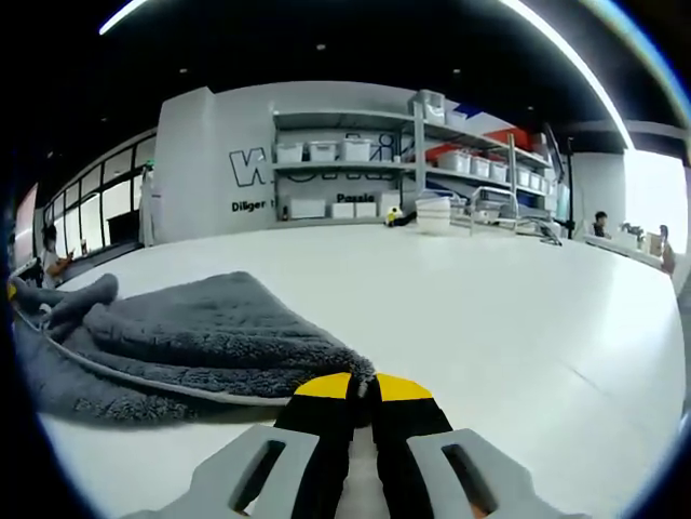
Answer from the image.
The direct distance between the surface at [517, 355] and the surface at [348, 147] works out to 219.7 centimetres.
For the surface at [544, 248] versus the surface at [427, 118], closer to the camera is the surface at [544, 248].
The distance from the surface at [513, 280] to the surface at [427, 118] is 248.1 centimetres.
